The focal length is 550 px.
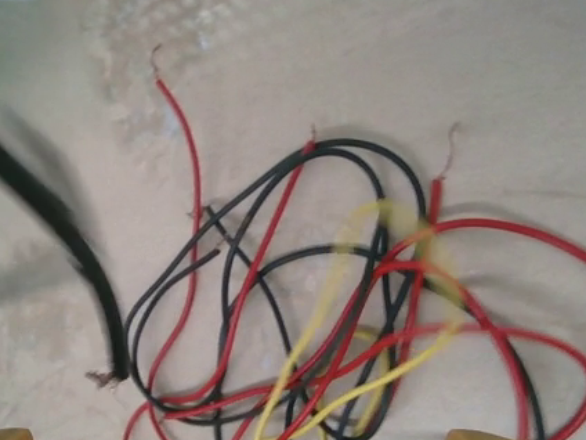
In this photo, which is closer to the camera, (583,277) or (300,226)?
(583,277)

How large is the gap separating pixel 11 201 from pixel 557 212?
1.071 feet

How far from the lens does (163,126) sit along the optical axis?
0.948 ft

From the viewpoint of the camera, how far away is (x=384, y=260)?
0.216 metres

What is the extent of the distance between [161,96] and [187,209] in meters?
0.064

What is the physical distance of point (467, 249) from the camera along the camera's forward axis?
0.690ft

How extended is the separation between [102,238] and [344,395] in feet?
0.564

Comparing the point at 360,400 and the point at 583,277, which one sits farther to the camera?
the point at 360,400

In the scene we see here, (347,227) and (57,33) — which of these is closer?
(347,227)

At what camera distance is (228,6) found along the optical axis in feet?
0.882

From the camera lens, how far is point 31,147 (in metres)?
0.348

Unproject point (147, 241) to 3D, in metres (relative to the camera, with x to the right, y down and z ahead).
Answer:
(-0.080, 0.012, 0.293)

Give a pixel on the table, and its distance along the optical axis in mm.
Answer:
[107, 345], 307 mm

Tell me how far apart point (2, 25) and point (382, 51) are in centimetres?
28.1

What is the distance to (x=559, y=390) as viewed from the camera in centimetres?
19.4

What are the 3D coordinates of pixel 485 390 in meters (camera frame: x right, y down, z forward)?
(0.071, 0.063, 0.205)

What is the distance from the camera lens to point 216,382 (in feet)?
0.841

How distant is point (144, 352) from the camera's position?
293mm
